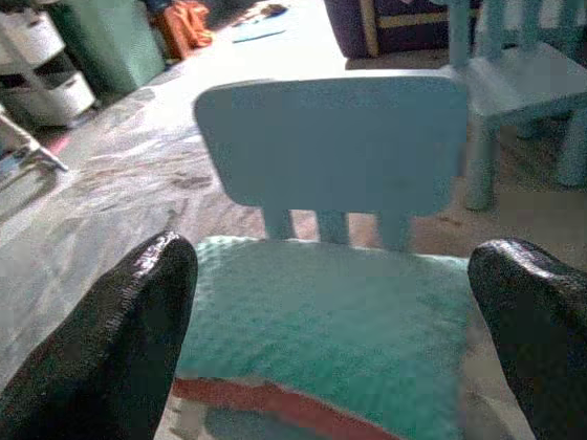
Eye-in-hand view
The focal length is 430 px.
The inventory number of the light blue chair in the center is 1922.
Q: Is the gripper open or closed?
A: Open
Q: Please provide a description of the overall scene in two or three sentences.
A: A small light blue chair stands in the center of the view, with a textured green cushion in front of its backrest and a reddish edge visible beneath it. Two dark gripper fingers frame the view on the left and right. Part of another light blue chair is at the upper right, and a green container and white bins are at the upper left.
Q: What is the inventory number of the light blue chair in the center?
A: 1922
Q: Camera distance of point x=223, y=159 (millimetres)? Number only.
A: 648
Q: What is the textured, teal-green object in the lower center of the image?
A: A cushion or pillow
